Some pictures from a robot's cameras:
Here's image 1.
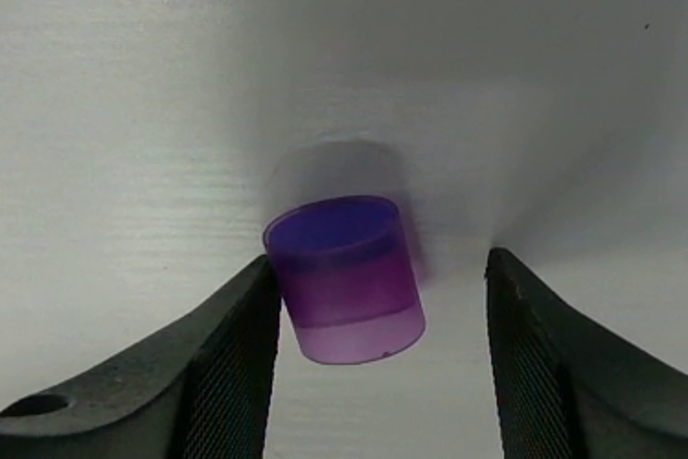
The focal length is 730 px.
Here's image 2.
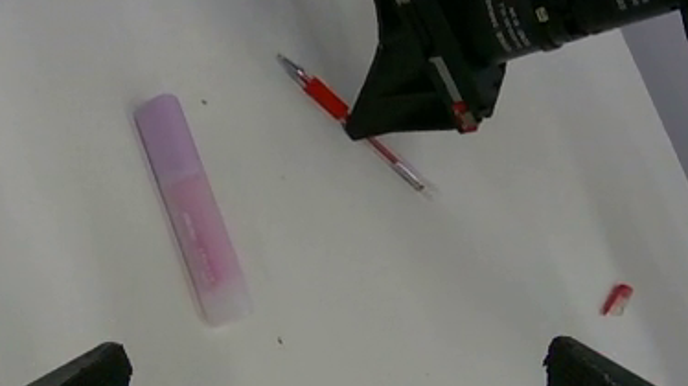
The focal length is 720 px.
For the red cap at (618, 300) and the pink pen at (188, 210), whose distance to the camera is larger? red cap
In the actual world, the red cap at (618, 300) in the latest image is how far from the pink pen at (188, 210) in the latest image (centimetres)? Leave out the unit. 37.7
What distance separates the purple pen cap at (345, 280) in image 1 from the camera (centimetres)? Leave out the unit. 13.5
